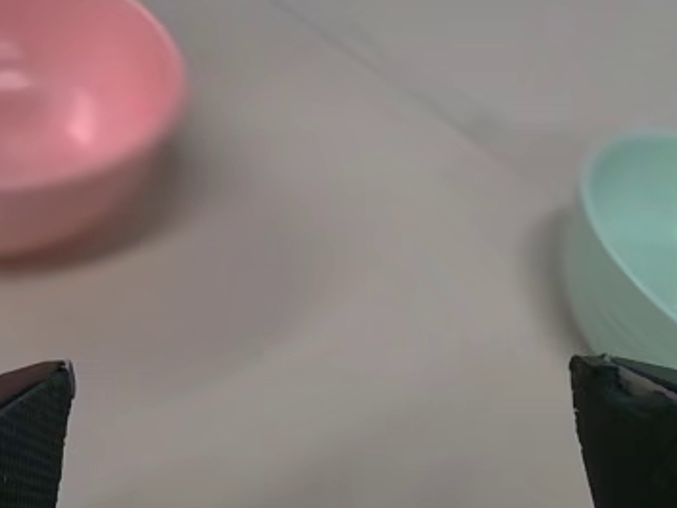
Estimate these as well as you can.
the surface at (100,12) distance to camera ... 28.2cm
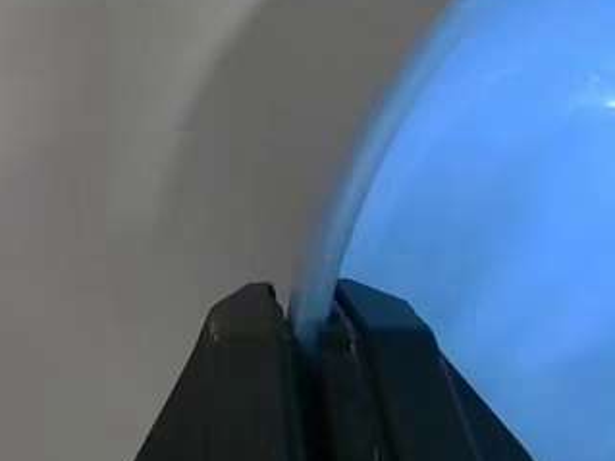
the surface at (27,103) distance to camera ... 12.4cm
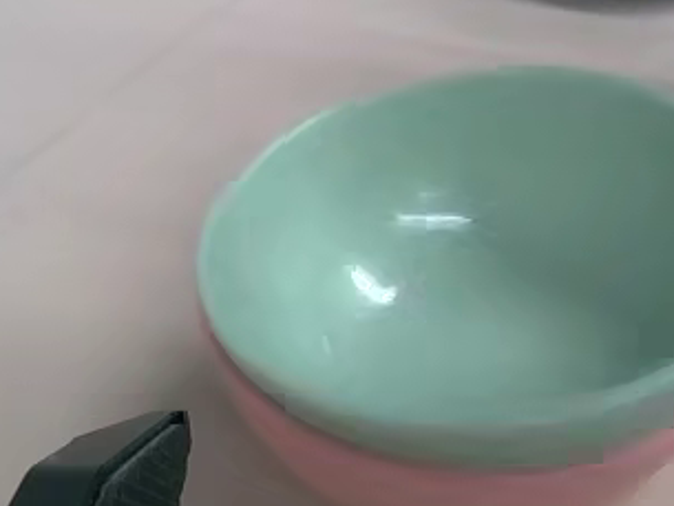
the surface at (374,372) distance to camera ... 23.6cm
